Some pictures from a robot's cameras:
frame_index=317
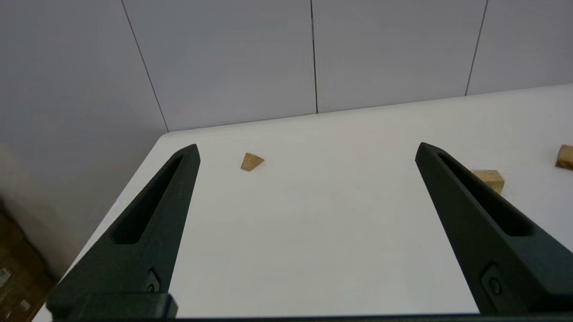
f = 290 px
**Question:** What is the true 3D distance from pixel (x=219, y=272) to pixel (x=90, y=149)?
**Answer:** About 64.3 centimeters.

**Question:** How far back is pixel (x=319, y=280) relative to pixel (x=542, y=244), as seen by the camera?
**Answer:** Roughly 27.1 centimeters.

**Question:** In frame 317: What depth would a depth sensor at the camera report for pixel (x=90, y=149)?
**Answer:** 78.3 centimeters or so.

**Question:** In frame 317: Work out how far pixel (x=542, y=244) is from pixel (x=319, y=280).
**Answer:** Roughly 29.7 centimeters in a straight line.

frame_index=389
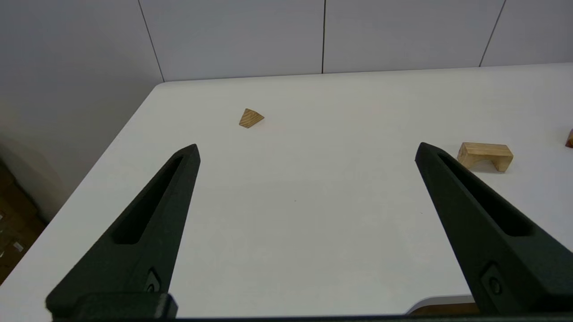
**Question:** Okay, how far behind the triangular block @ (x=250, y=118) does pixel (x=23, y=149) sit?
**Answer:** It's 31.7 centimeters deeper.

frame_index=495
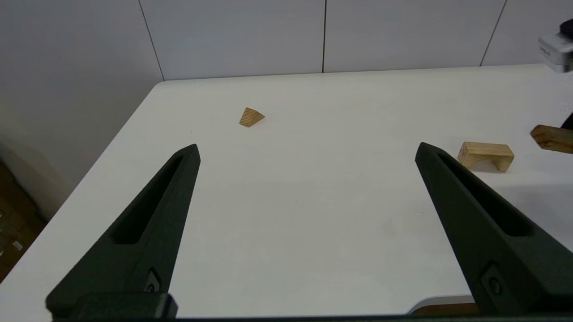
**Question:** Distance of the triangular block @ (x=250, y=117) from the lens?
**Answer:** Roughly 54.5 centimeters from the viewpoint.

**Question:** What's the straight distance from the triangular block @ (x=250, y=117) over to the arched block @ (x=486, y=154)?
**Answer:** approx 38.5 centimeters

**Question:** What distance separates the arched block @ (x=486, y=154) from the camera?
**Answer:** The arched block @ (x=486, y=154) sits about 40.3 centimeters away.

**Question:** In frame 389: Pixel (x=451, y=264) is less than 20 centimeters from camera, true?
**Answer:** no

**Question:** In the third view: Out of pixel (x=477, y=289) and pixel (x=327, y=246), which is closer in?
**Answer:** The closer one is pixel (x=477, y=289).

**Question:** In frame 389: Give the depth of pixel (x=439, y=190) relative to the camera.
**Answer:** Roughly 10.4 centimeters from the viewpoint.

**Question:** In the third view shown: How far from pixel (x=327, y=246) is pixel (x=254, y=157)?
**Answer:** Best guess: 19.3 centimeters.

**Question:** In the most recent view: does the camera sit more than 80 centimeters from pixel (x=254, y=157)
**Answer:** no

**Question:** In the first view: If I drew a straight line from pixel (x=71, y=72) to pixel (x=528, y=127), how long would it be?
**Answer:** Around 102.2 centimeters.

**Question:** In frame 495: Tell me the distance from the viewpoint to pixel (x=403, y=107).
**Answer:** Approximately 57.2 centimeters.

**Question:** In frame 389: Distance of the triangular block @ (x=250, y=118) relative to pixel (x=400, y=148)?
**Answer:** About 27.1 centimeters.

